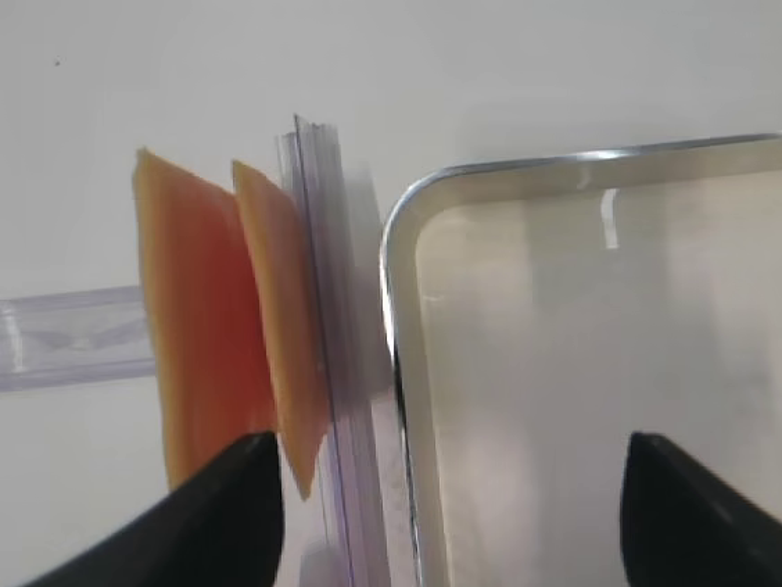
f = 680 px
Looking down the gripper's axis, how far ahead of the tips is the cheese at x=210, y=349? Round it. approx. 6 centimeters
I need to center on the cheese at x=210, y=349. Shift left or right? left
